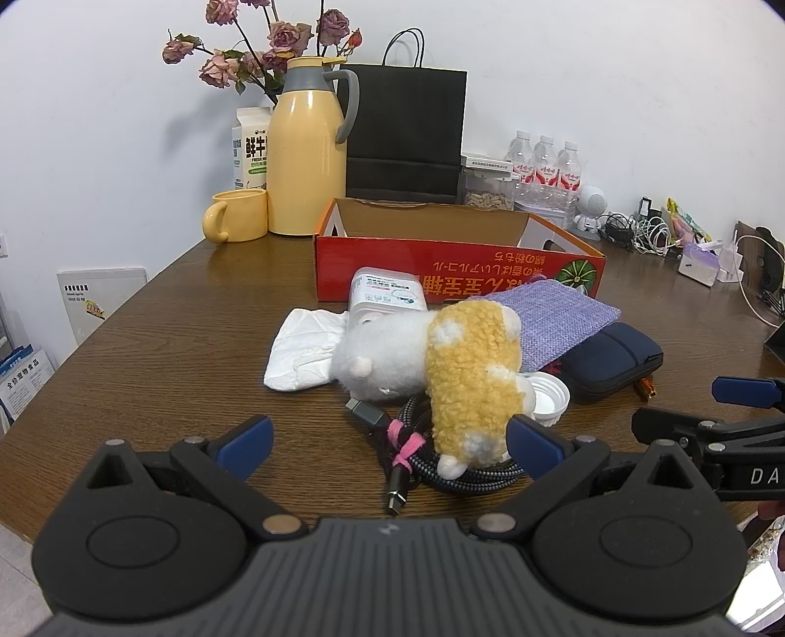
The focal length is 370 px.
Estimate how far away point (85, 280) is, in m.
0.852
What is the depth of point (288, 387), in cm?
24.2
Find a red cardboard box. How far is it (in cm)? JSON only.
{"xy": [461, 251], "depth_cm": 35.4}
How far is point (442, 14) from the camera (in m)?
0.590
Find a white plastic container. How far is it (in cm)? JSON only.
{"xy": [377, 293], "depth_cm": 29.0}
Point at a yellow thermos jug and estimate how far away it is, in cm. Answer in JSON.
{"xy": [309, 131], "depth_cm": 50.8}
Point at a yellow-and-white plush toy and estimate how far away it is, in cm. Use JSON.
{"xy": [478, 388], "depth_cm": 17.4}
